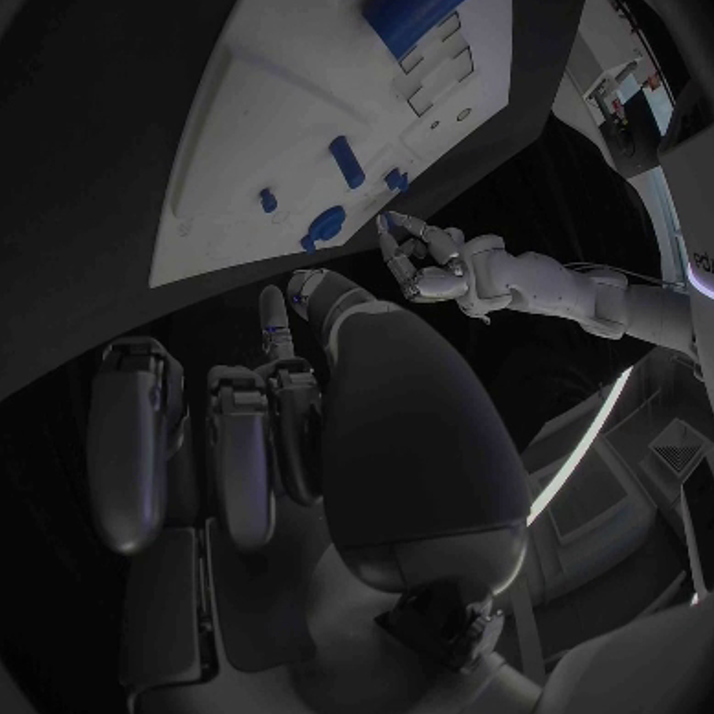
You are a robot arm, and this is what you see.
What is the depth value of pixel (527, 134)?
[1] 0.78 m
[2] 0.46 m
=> [2] 0.46 m
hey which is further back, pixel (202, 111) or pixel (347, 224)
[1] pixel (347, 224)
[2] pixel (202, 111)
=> [1] pixel (347, 224)
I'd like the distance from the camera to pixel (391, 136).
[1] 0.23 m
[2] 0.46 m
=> [1] 0.23 m
